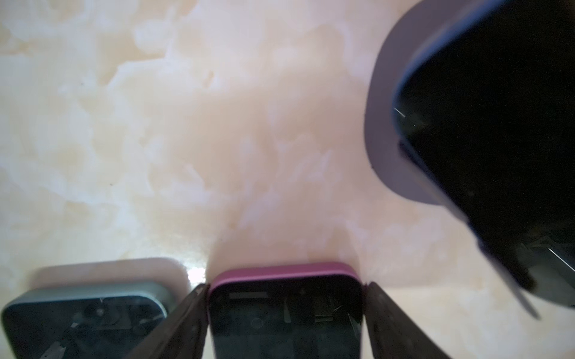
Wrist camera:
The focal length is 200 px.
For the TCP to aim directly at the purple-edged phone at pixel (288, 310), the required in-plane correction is 2 millimetres right and 3 millimetres down.
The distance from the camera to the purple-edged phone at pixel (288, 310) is 91 millimetres.
